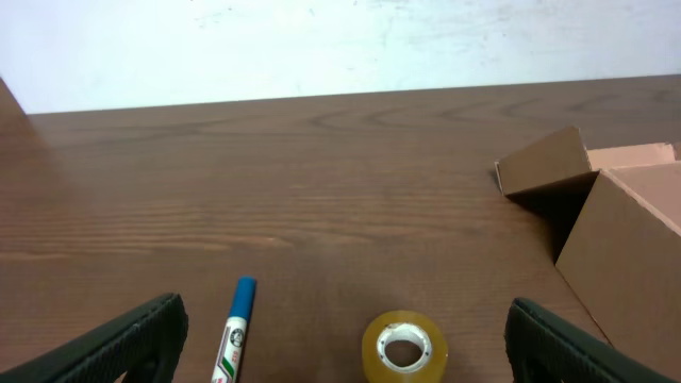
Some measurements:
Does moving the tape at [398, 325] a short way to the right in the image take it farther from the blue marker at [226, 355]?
yes

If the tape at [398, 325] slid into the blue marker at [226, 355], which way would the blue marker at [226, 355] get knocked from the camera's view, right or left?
left

